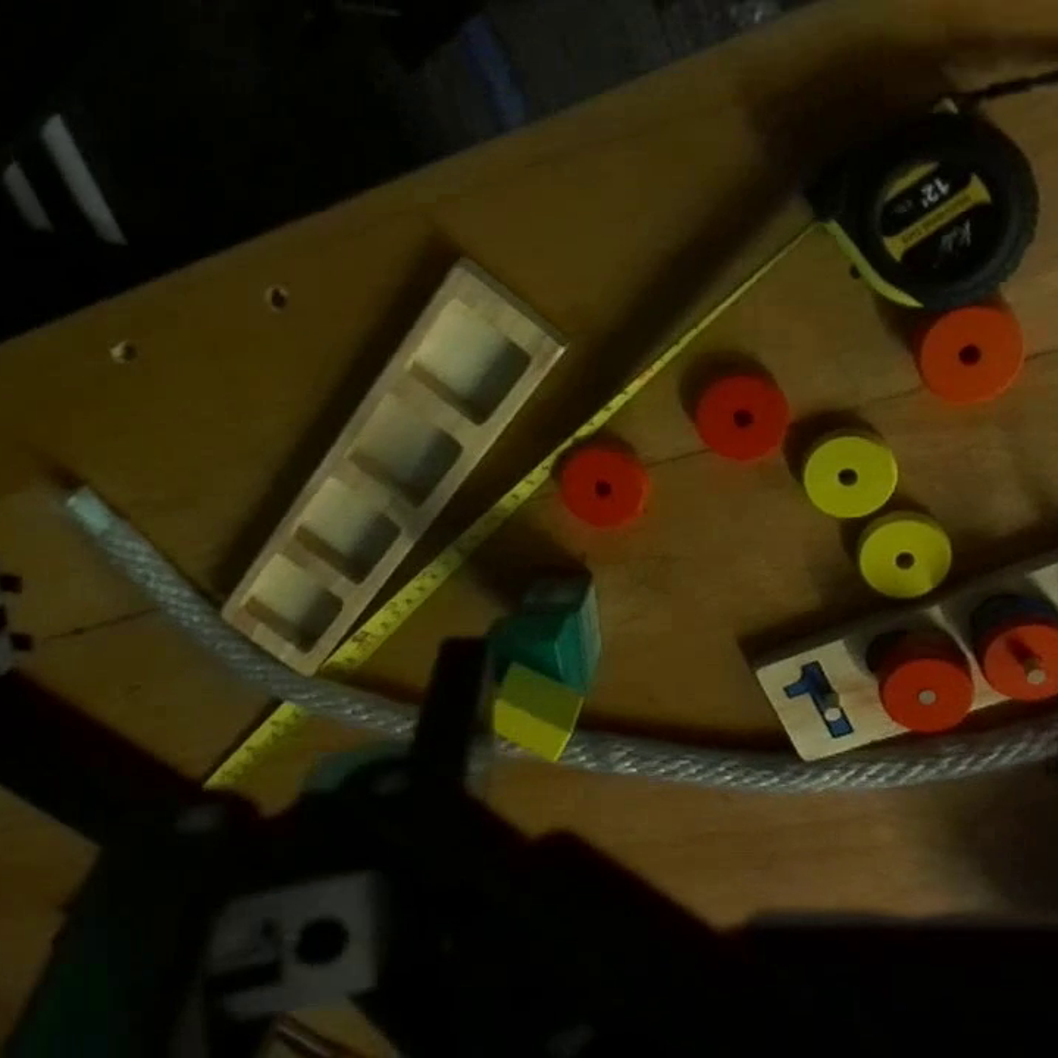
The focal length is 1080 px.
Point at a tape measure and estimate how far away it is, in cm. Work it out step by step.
Pixel: (926, 200)
Opposite edges: (884, 135), (995, 291)
Span in the image = √((995 - 884)² + (291 - 135)²) = 191 px
Physical span ≈ 6.5 cm
Depth = focal length × physical span / span in the image = 1080 × 6.5 / 191 = 36.8 cm
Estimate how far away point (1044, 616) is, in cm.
42.2
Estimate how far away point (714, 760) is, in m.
0.511
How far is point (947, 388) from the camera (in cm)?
39.8
